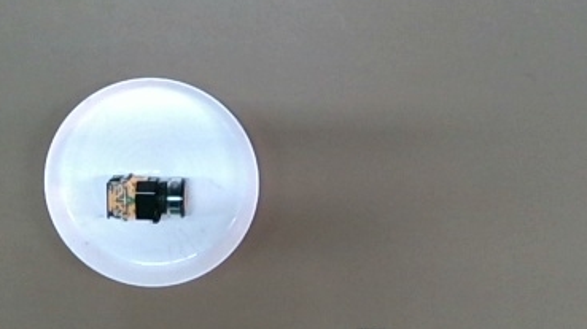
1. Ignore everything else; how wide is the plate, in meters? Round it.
0.18 m
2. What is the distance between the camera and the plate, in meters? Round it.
0.54 m
